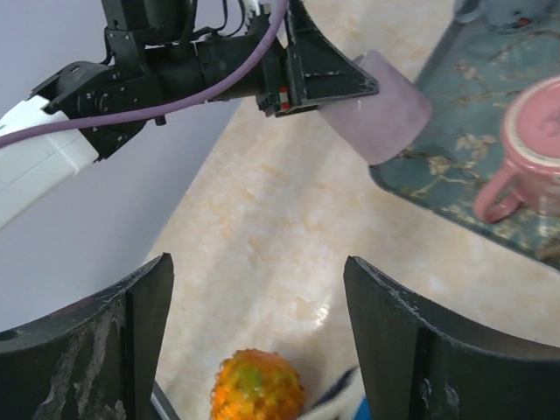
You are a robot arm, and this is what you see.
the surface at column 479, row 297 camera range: 388 mm
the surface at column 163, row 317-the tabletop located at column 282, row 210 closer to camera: the surface at column 163, row 317
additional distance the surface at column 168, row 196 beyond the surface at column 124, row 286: 627 mm
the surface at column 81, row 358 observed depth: 73 mm
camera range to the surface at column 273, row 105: 357 mm
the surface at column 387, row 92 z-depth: 364 mm
